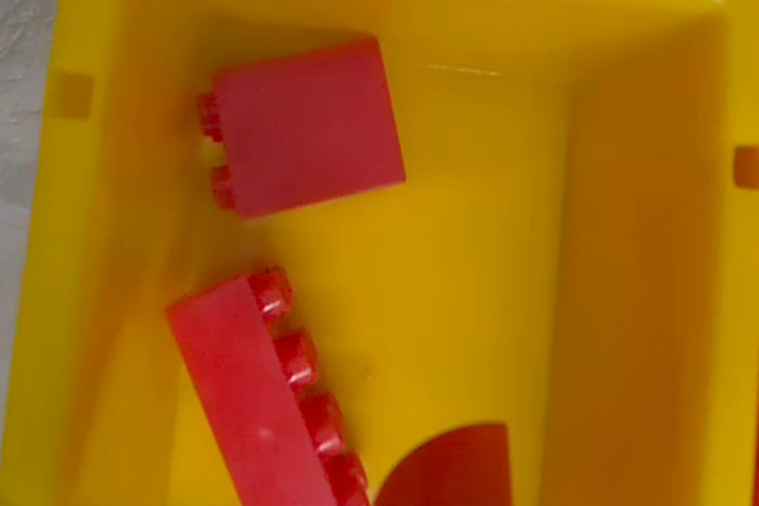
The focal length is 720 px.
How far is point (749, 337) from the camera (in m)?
0.12
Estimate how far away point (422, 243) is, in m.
0.19
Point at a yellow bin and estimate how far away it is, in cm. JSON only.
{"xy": [542, 287], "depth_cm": 19.4}
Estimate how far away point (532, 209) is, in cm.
19.4
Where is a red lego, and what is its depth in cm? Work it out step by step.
Location: (300, 119)
Opposite edges: (224, 146), (391, 110)
Apparent size = sqrt((391 - 224)^2 + (146 - 110)^2) = 171 px
Real size ≈ 3.7 cm
Distance from the camera = focal length * real size / apparent size = 720 * 3.7 / 171 = 15.6 cm
